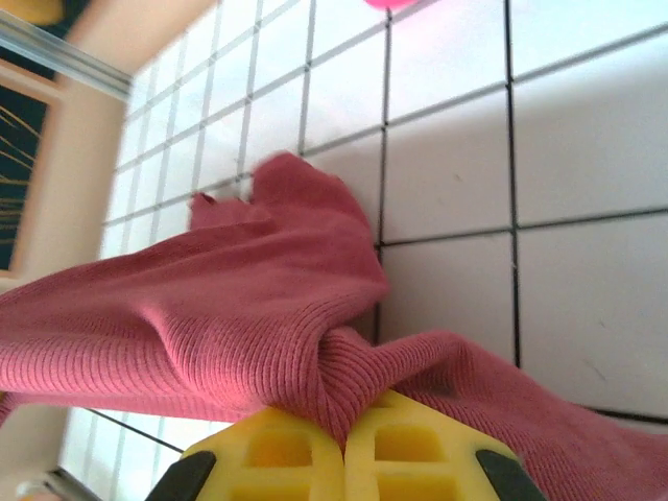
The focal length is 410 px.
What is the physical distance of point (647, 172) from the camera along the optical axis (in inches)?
8.23

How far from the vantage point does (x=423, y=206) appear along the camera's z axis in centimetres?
29.6

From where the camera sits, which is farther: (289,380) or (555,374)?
(555,374)

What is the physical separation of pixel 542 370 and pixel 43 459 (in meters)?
0.793

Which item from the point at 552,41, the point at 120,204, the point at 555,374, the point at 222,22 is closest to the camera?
the point at 555,374

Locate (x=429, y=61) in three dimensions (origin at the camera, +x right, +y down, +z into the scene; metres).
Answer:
(0.074, -0.150, 0.317)

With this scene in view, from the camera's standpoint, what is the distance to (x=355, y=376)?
78 millimetres

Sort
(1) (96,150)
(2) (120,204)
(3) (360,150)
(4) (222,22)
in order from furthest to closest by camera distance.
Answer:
(1) (96,150) > (2) (120,204) > (4) (222,22) > (3) (360,150)

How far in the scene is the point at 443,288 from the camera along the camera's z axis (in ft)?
0.896

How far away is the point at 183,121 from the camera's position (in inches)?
23.49

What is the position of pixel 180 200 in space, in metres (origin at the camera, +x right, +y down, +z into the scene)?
(-0.206, -0.073, 0.552)

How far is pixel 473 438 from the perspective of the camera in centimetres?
6.5

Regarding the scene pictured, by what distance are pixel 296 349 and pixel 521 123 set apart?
24.1 cm

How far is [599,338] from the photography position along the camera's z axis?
20.9cm

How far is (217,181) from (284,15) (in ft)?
0.676

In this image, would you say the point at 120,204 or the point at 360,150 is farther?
the point at 120,204

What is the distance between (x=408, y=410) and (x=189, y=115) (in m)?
0.602

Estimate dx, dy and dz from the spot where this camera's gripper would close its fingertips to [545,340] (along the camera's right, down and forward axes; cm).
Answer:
(11.5, 1.3, 13.3)

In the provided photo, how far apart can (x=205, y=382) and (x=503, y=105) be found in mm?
260

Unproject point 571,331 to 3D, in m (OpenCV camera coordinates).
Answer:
(0.127, 0.041, 0.218)

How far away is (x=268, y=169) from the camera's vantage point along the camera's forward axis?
360 millimetres

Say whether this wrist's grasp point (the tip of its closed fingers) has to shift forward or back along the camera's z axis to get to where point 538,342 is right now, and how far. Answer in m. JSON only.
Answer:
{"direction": "forward", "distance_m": 0.135}

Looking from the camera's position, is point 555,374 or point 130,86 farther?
point 130,86

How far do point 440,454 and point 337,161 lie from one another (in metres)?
0.321

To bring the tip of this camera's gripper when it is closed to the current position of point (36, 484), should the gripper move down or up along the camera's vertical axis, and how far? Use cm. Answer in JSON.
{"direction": "down", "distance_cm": 32.1}

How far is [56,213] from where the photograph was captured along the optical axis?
728mm

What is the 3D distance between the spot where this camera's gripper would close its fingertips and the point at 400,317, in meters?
0.202
